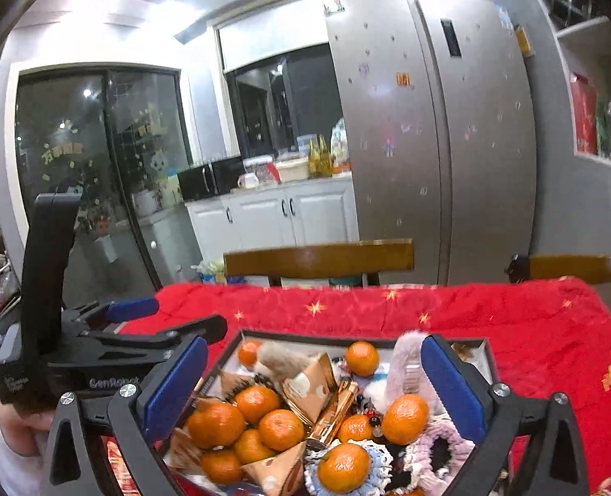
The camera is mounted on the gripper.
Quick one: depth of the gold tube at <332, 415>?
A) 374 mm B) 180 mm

B)

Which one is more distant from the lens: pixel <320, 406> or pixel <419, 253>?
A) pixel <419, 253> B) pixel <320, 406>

A)

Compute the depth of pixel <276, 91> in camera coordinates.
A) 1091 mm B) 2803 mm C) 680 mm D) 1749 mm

D)

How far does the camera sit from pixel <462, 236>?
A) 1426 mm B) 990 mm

B)

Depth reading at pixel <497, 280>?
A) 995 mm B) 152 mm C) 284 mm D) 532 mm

A)

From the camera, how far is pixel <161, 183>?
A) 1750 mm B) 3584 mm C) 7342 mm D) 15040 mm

A)

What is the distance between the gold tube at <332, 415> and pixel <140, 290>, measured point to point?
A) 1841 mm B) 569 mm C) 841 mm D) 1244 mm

A)

